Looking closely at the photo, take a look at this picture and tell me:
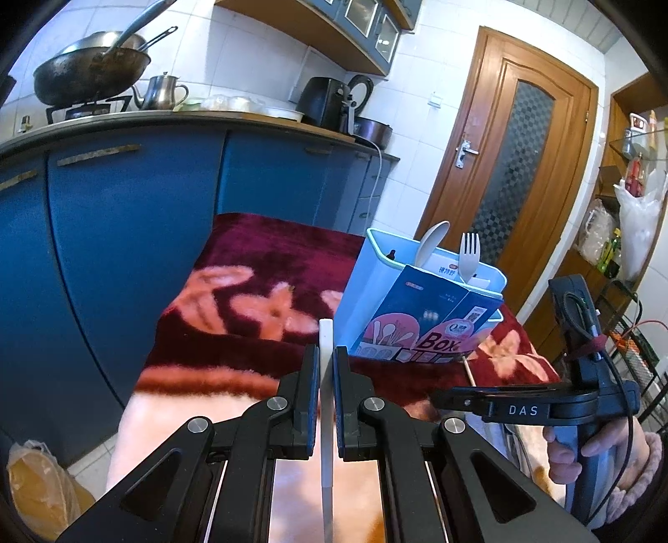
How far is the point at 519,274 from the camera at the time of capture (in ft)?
4.167

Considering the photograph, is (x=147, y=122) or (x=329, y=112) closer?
(x=147, y=122)

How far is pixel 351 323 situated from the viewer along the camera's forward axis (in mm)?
239

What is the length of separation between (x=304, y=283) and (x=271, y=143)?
0.446 m

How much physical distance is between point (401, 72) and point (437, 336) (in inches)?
66.84

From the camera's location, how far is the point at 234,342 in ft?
0.735

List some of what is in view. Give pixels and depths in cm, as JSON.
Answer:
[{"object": "thin white chopstick", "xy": [325, 334], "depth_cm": 12.5}, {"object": "light-blue utensil box", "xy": [367, 293], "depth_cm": 21.6}, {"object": "door", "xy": [514, 158], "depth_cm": 104.8}]

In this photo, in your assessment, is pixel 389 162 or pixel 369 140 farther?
pixel 389 162

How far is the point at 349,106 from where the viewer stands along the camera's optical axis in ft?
3.174

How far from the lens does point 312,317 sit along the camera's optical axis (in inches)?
11.49

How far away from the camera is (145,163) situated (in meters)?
0.329

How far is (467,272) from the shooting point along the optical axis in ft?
0.877

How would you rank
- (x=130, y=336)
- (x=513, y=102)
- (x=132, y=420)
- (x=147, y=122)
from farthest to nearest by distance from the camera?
(x=513, y=102), (x=130, y=336), (x=147, y=122), (x=132, y=420)

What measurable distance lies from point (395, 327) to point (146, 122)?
472 mm

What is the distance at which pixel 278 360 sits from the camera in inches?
8.72

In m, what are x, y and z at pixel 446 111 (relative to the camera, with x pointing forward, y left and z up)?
(1.144, -0.699, 1.027)

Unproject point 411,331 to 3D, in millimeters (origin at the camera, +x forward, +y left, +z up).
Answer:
(227, -77, -42)

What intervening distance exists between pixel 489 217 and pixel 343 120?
3.222 ft
